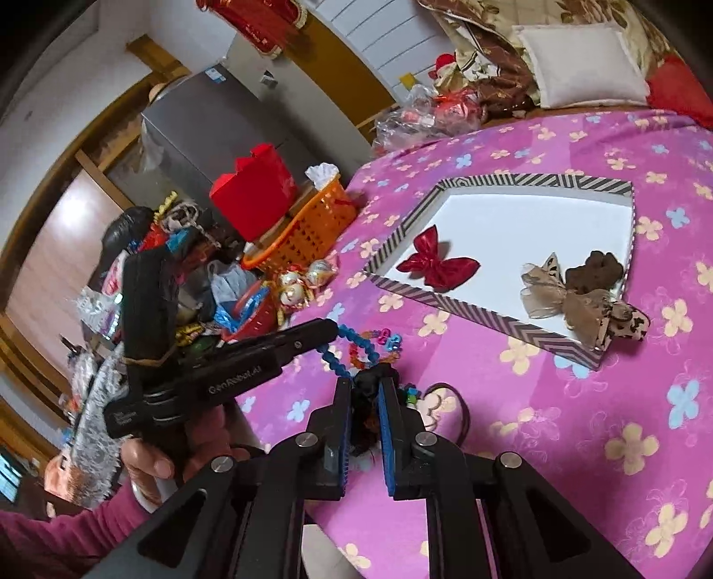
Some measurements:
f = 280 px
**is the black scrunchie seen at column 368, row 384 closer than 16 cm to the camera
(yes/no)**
yes

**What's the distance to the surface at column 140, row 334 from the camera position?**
Around 11.7 cm.

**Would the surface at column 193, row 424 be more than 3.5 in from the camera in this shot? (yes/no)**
yes

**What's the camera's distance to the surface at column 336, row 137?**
Close to 142.5 cm.

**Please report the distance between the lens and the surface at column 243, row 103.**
105.8 cm or so.

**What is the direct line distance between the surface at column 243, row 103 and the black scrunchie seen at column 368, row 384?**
It's about 163.2 cm.

